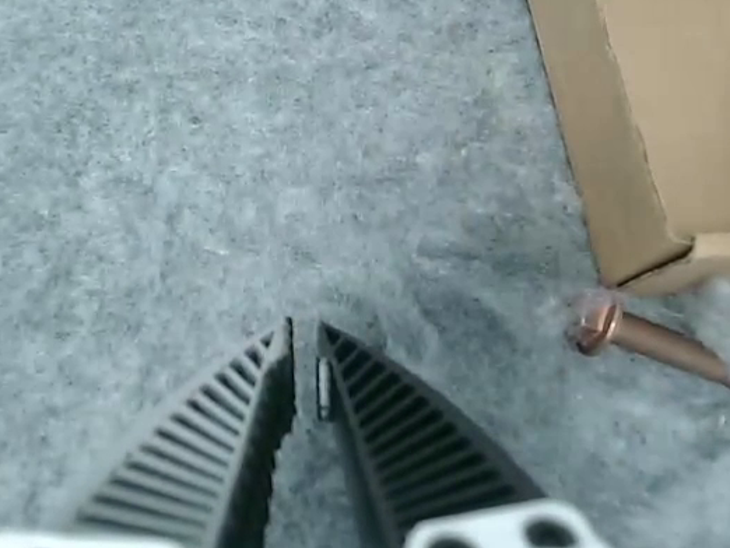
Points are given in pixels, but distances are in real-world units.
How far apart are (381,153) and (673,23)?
0.115 metres

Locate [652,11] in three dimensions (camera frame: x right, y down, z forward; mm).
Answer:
(99, -91, 216)

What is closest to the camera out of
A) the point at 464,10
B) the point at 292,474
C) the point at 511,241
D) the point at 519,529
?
the point at 519,529

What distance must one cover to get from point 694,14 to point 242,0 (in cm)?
15.5

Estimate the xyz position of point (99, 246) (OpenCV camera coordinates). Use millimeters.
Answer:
(-73, -8, 173)

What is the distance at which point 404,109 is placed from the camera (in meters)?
0.196

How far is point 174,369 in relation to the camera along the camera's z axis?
16.3cm

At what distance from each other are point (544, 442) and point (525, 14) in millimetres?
141

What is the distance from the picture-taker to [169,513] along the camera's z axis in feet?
0.268

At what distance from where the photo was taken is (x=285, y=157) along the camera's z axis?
0.187m

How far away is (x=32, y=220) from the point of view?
0.573ft

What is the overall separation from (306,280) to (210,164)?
0.152ft

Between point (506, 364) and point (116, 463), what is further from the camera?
point (506, 364)

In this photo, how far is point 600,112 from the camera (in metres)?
0.174

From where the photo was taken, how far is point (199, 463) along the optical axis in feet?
0.294

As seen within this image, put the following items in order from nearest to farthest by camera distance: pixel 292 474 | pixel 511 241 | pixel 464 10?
pixel 292 474 < pixel 511 241 < pixel 464 10

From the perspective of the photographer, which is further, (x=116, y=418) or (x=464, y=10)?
(x=464, y=10)

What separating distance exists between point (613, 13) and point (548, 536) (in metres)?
0.193

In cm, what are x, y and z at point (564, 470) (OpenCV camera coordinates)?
(5.0, 4.9, 16.1)

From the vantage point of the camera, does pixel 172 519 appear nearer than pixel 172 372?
Yes

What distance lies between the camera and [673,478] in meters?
0.162

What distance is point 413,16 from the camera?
0.209 metres

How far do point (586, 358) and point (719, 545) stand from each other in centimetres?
5.4
